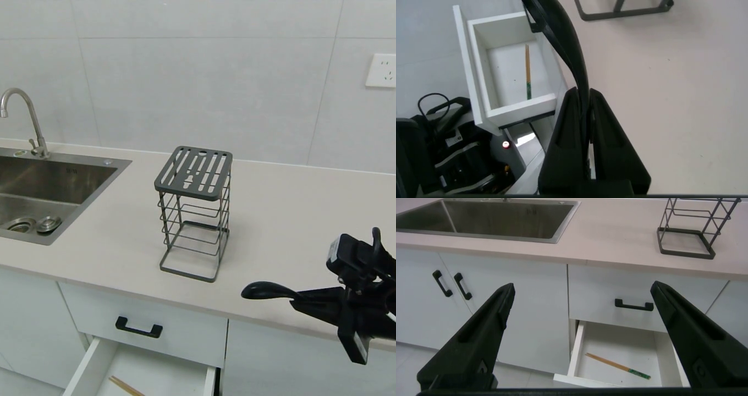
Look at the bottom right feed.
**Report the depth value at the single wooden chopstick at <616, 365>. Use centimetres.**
~66.4 cm.

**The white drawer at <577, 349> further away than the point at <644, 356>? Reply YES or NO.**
NO.

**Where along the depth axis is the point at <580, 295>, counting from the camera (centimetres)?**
~52.0 cm.

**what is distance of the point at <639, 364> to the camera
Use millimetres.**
~667 mm.

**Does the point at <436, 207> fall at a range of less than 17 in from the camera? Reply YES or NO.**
NO.

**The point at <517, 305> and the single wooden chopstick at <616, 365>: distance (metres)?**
~0.419 m.

